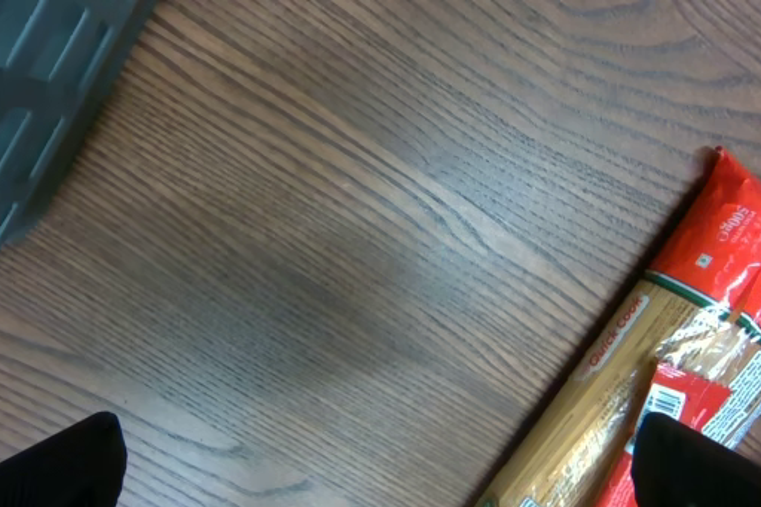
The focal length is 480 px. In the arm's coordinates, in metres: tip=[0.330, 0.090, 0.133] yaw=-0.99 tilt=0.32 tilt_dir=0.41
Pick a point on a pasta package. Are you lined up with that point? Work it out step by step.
Pasta package: at (734, 299)
Where the gripper would land: (353, 298)
Error right in the picture ~ 0.166 m
Error up in the picture ~ 0.006 m
Picture right, in the arm's axes = (cos(yaw), sin(yaw)) = (cos(-0.99), sin(-0.99)) = (0.549, -0.836)
Picture up, in the arm's axes = (-sin(yaw), cos(yaw)) = (0.836, 0.549)
Move = error right * picture right + error up * picture up = 0.166 * (0.549, -0.836) + 0.006 * (0.836, 0.549) = (0.096, -0.135) m
Goal = tip + move = (0.330, 0.090) + (0.096, -0.135) = (0.426, -0.045) m
Distance to move = sqrt(0.096**2 + (-0.135)**2) = 0.166 m
Lined up (within 0.02 m)? 0.166 >= 0.02, so no
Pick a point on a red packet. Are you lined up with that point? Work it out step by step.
Red packet: at (685, 396)
Where the gripper would land: (353, 298)
Error right in the picture ~ 0.142 m
Error up in the picture ~ -0.035 m
Picture right, in the arm's axes = (cos(yaw), sin(yaw)) = (cos(-0.99), sin(-0.99)) = (0.549, -0.836)
Picture up, in the arm's axes = (-sin(yaw), cos(yaw)) = (0.836, 0.549)
Move = error right * picture right + error up * picture up = 0.142 * (0.549, -0.836) + (-0.035) * (0.836, 0.549) = (0.049, -0.138) m
Goal = tip + move = (0.330, 0.090) + (0.049, -0.138) = (0.379, -0.048) m
Distance to move = sqrt(0.049**2 + (-0.138)**2) = 0.146 m
Lined up (within 0.02 m)? 0.146 >= 0.02, so no
